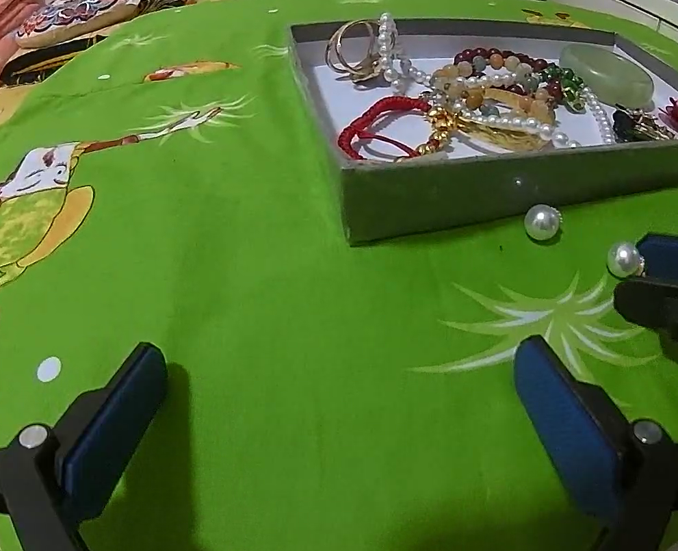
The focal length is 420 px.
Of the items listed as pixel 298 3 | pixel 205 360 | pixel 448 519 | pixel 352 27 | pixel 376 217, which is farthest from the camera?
pixel 298 3

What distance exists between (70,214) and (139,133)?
0.231ft

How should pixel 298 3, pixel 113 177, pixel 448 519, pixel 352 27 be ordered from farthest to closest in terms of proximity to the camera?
pixel 298 3
pixel 352 27
pixel 113 177
pixel 448 519

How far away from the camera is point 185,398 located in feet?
0.368

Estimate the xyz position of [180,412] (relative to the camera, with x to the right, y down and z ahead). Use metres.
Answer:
(-0.044, 0.039, 0.109)

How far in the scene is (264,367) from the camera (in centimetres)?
11.9

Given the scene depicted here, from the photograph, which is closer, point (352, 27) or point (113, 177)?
point (113, 177)

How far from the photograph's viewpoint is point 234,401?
0.112 metres

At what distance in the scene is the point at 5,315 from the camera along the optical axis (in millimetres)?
127

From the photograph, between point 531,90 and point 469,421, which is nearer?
point 469,421

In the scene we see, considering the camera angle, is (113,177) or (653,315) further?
(113,177)

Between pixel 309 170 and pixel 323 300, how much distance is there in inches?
2.78

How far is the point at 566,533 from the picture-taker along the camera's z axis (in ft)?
0.267

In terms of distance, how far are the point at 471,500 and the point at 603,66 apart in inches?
11.97

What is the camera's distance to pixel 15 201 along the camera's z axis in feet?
0.568

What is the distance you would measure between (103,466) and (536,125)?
7.79 inches

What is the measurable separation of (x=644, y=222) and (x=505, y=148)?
2.98 inches

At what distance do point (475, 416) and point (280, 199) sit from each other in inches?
4.34

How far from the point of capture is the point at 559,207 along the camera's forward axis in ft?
0.524

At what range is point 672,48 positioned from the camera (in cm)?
38.8

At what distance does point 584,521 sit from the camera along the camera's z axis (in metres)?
0.083

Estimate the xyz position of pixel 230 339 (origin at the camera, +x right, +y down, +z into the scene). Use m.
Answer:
(-0.033, 0.020, 0.125)

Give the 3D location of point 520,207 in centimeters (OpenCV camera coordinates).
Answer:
(7.1, -2.5, 15.3)
